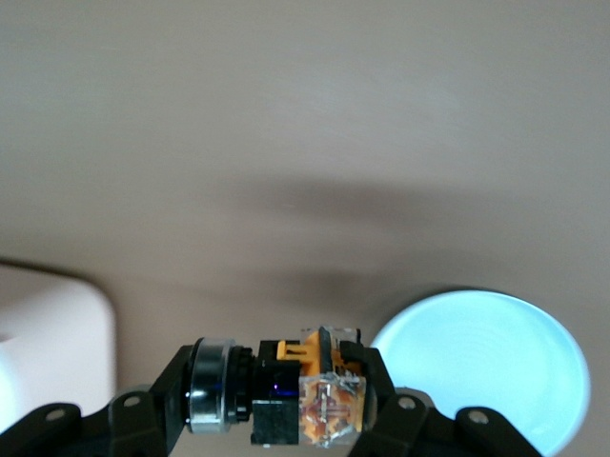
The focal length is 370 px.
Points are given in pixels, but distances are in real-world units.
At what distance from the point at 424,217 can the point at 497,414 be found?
0.747 ft

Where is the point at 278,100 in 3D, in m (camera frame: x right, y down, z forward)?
(-0.024, -0.111, 0.314)

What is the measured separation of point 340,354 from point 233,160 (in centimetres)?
23.2

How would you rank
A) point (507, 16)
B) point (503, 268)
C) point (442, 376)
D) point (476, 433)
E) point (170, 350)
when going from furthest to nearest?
point (170, 350), point (442, 376), point (503, 268), point (507, 16), point (476, 433)

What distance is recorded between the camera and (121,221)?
357 millimetres

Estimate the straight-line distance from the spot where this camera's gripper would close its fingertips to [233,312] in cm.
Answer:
20.7

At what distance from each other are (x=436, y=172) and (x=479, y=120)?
53 mm

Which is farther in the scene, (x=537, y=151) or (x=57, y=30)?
(x=57, y=30)

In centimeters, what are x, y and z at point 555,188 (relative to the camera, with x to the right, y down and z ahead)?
(20.2, -3.3, 29.7)

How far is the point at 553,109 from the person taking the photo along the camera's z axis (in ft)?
0.94

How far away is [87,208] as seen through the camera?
360 mm

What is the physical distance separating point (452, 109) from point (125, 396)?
29.3 cm

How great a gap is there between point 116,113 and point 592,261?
43.5 centimetres

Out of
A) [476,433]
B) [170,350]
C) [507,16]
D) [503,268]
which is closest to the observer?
[476,433]

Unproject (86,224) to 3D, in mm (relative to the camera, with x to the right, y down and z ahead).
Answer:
(-219, -6, 363)

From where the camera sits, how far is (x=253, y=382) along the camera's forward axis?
135 mm

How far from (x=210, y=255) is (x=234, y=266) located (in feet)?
0.09

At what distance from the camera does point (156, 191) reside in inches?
13.62

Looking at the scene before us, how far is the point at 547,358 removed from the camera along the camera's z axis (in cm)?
32.4

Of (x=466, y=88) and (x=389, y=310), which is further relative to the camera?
(x=389, y=310)

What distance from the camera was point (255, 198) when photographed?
0.33 m

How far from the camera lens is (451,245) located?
0.32 meters

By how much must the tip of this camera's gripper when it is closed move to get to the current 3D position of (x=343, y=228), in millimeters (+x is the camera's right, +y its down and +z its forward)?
(43, -62, 165)

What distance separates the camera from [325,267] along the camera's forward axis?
339 millimetres

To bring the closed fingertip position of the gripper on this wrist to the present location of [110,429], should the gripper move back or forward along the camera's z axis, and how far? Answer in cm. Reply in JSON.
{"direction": "back", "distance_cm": 6.2}

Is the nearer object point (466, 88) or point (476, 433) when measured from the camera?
point (476, 433)

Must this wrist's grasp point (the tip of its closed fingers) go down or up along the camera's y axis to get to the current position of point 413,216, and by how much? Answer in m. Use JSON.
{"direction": "up", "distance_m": 0.071}
